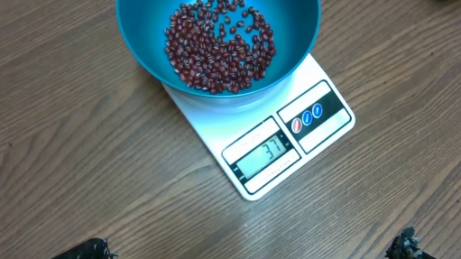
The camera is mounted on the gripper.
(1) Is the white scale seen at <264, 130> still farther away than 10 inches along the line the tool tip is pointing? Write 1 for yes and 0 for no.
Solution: 0
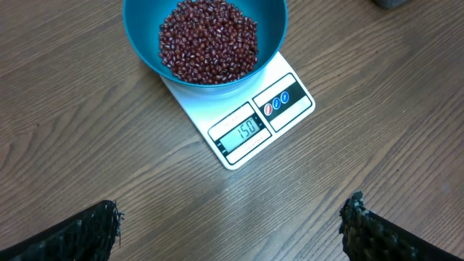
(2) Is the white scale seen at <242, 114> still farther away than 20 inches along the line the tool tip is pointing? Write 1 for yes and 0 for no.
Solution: 0
